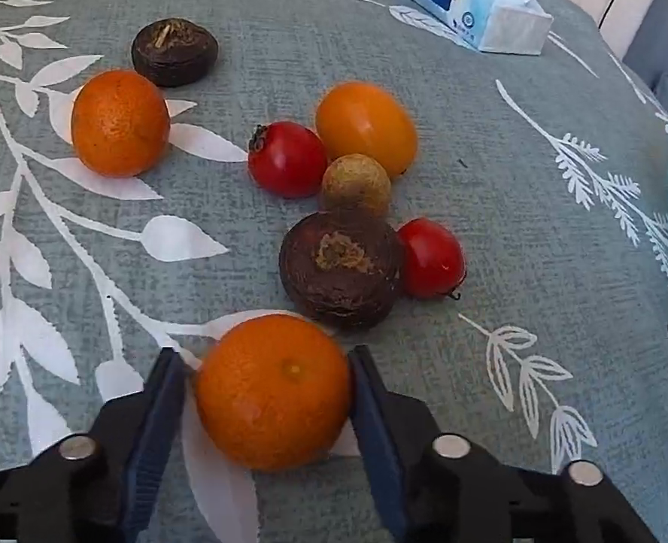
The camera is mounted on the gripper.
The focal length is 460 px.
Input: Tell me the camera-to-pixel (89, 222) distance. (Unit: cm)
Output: ~14.0 cm.
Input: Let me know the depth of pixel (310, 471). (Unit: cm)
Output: ~11.9 cm.
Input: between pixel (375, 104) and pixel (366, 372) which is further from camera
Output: Pixel (375, 104).
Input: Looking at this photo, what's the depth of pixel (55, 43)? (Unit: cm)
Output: ~18.4 cm.
